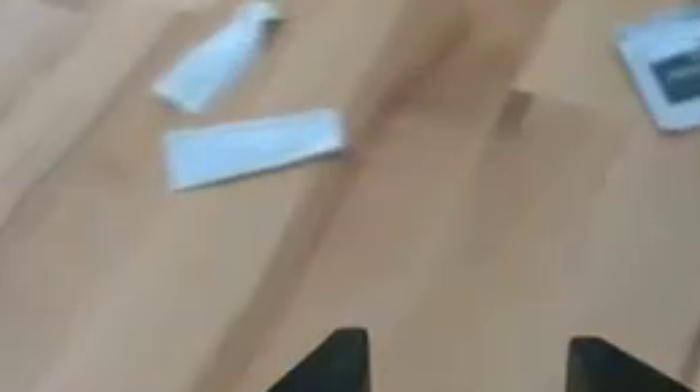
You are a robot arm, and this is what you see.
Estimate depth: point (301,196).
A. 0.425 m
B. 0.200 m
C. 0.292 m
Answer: C
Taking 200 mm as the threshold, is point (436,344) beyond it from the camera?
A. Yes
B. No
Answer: A
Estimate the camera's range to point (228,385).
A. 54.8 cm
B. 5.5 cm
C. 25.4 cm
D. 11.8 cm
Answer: C
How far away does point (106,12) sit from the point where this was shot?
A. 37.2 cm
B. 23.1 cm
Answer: A
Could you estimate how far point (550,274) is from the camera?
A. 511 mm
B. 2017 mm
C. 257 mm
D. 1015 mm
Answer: C
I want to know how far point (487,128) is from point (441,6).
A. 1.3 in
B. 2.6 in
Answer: B
